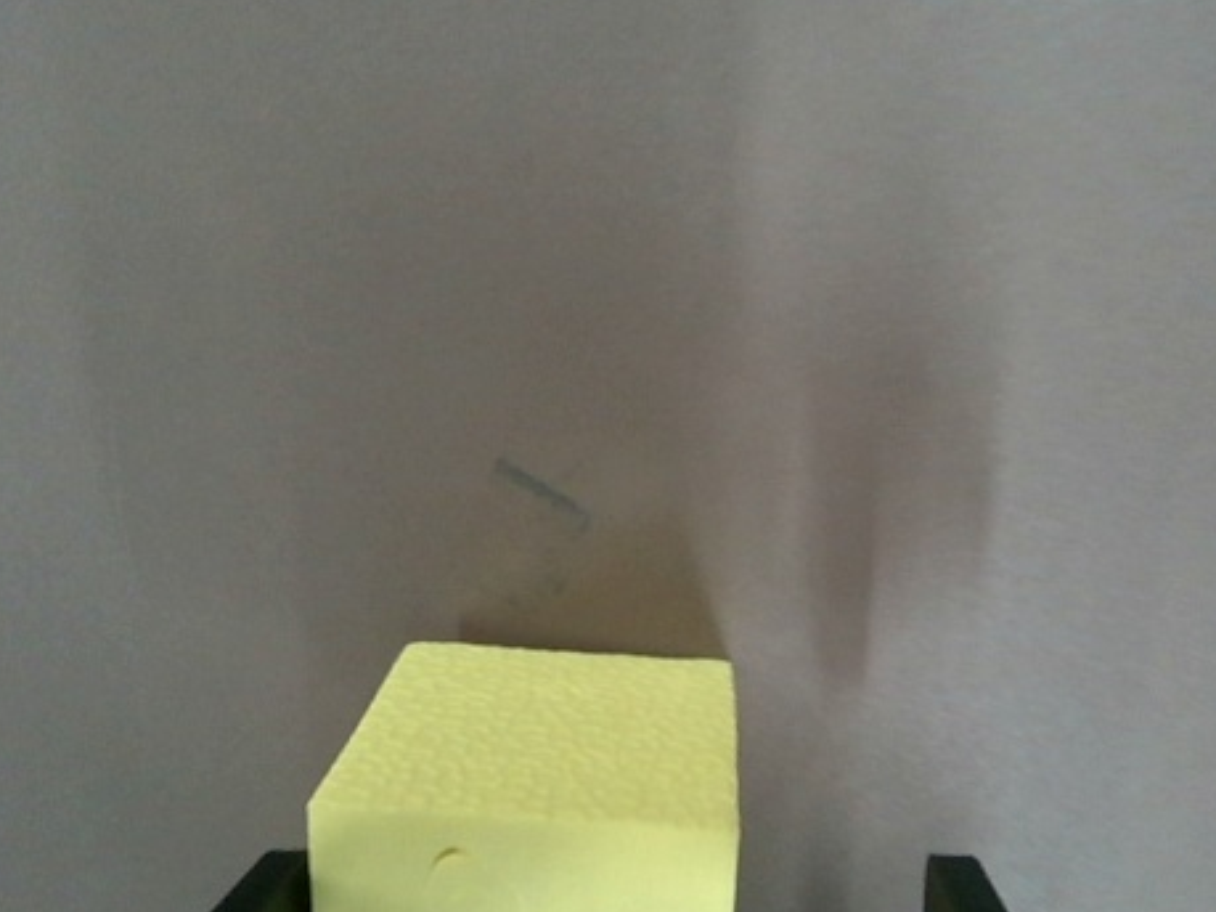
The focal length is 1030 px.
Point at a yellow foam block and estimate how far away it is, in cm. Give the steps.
Position in the image: (523, 825)
Edges: (313, 897), (732, 897)
Apparent size = 732 − 313 = 419 px
Physical size ≈ 5.6 cm
Distance = focal length × physical size / apparent size = 1030 × 5.6 / 419 = 13.8 cm
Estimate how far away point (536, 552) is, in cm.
19.0
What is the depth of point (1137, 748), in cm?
18.9
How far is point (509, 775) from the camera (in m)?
0.142
